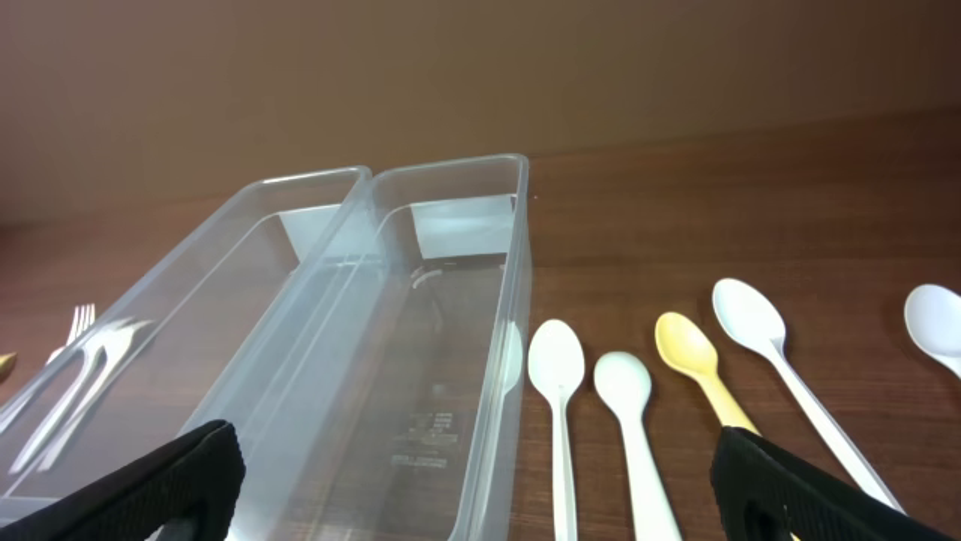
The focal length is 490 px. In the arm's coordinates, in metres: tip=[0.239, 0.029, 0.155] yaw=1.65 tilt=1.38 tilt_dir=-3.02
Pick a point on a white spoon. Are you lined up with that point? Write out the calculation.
White spoon: at (622, 377)
Going straight down, the gripper lands: below the picture
Error right in the picture ~ 0.062 m
Error up in the picture ~ 0.157 m
Picture right, in the arm's axes = (cos(yaw), sin(yaw)) = (cos(1.65), sin(1.65)) = (-0.079, 0.997)
Picture up, in the arm's axes = (-sin(yaw), cos(yaw)) = (-0.997, -0.079)
Move = error right * picture right + error up * picture up = 0.062 * (-0.079, 0.997) + 0.157 * (-0.997, -0.079) = (-0.161, 0.049) m
Target = tip + move = (0.239, 0.029) + (-0.161, 0.049) = (0.078, 0.078) m
Distance to move = sqrt((-0.161)**2 + 0.049**2) = 0.168 m
Lined up (within 0.02 m)? 0.168 >= 0.02, so no
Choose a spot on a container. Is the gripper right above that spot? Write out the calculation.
Container: at (338, 338)
Going straight down, the gripper lands: below the picture
Error right in the picture ~ -0.138 m
Error up in the picture ~ 0.213 m
Picture right, in the arm's axes = (cos(yaw), sin(yaw)) = (cos(1.65), sin(1.65)) = (-0.079, 0.997)
Picture up, in the arm's axes = (-sin(yaw), cos(yaw)) = (-0.997, -0.079)
Move = error right * picture right + error up * picture up = -0.138 * (-0.079, 0.997) + 0.213 * (-0.997, -0.079) = (-0.201, -0.154) m
Target = tip + move = (0.239, 0.029) + (-0.201, -0.154) = (0.038, -0.125) m
Distance to move = sqrt((-0.201)**2 + (-0.154)**2) = 0.253 m
Lined up (within 0.02 m)? 0.253 >= 0.02, so no
